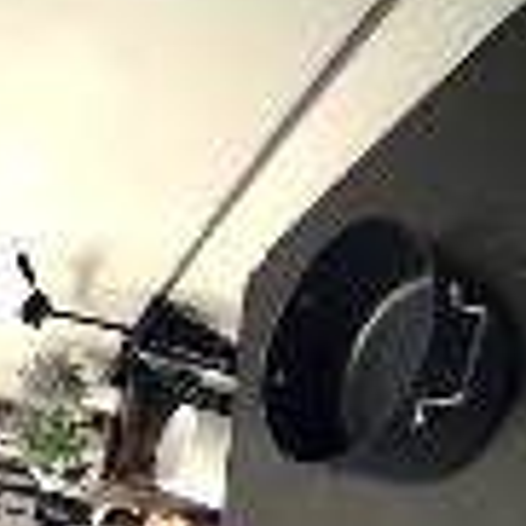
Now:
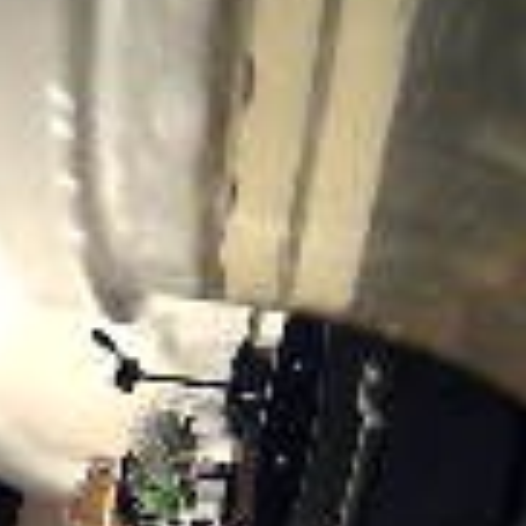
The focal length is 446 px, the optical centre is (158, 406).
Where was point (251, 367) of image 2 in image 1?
[158, 319]
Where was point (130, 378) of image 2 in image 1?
[38, 313]
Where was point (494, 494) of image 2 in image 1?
[501, 386]
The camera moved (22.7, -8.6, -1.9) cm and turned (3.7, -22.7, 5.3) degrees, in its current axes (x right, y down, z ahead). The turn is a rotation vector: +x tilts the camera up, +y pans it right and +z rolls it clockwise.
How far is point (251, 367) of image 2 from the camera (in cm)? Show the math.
Same point in image 1: (158, 319)
Lens distortion: small
Corrected for the turn = (158, 319) rotated by (-3.7, 22.7, -5.3) degrees = (336, 335)
Disparity in x = 336 - 251 = 85 px
Pixels from centre = 336 - 158 = 178 px
Depth = (focal length × move right - pixels from centre × move ahead) / disparity = (446 × 22.7 - 178 × (-1.9)) / 85 = (10124.2 - (-338.2)) / 85 = 10462.4 / 85 = 123.1 cm
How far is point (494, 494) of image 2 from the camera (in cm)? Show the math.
Same point in image 1: (501, 386)
Lens distortion: too large to triangulate
Estimated depth ≈ 21.9 cm
